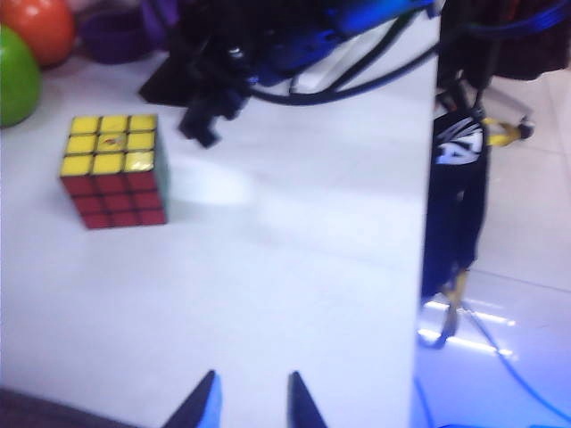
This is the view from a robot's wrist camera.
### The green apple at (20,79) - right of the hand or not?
No

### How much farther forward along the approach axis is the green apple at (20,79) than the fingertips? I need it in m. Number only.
0.275

